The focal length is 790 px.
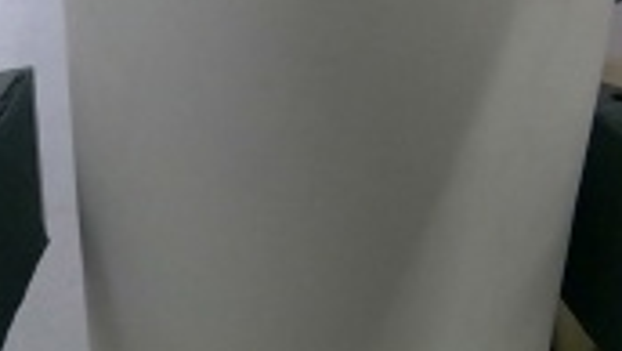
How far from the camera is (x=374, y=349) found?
0.073 m

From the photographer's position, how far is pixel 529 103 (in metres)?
0.067

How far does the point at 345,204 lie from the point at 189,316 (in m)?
0.018

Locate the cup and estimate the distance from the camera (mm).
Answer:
(330, 153), 62 mm

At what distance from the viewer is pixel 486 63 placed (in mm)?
63

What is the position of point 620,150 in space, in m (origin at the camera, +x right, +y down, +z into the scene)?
(0.032, -0.003, 0.086)

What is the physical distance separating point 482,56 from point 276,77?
0.016 metres

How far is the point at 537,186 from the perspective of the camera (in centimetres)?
7.3

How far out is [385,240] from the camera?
0.067 metres

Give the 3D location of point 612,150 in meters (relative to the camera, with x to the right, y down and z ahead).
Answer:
(0.031, -0.003, 0.087)

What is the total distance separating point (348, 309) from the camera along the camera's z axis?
0.070 m

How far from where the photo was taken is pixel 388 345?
0.239ft

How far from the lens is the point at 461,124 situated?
0.212 feet
